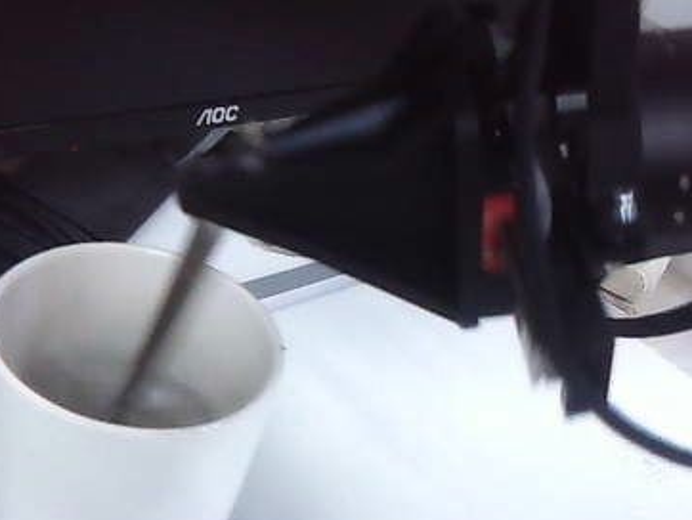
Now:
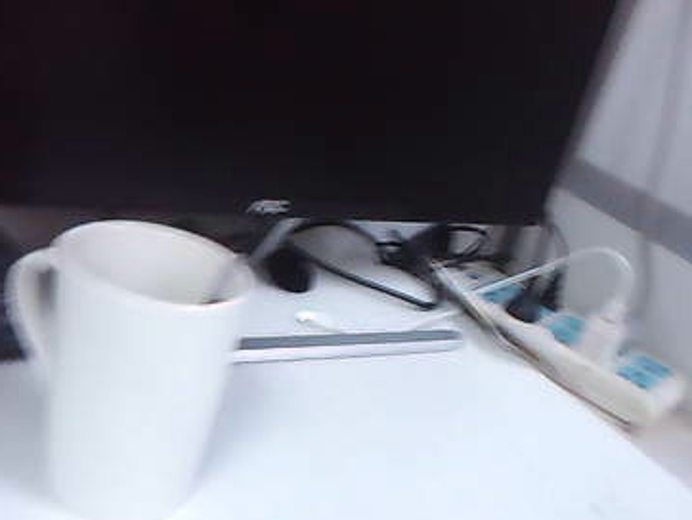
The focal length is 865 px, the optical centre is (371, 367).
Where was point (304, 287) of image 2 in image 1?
hidden
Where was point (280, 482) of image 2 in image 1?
[301, 518]
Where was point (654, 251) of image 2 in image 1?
hidden
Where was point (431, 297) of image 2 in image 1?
hidden
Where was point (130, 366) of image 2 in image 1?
[130, 503]
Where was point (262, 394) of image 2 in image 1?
hidden
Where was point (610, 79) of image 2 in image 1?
out of view
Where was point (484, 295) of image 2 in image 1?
hidden
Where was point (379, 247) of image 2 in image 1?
hidden
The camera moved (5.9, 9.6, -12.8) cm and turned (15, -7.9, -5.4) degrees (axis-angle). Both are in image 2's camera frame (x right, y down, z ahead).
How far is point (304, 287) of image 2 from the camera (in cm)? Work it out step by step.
In image 1: hidden, so can't triangulate
Depth by eye ≈ 69.1 cm
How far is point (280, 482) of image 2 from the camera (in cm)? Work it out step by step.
In image 1: (301, 518)
Lens distortion: small
With the camera's turn undone = (301, 518) rotated by (-15, 7.9, 5.4) degrees = (394, 765)
Disparity in y = 765 - 482 = 283 px
Pixels from centre = 765 - 367 = 398 px
Depth = (focal length · move down - pixels from centre · move ahead) / disparity = (865 · 9.6 - 398 · (-12.8)) / 283 = (8304 - (-5094.4)) / 283 = 13398.4 / 283 = 47.3 cm
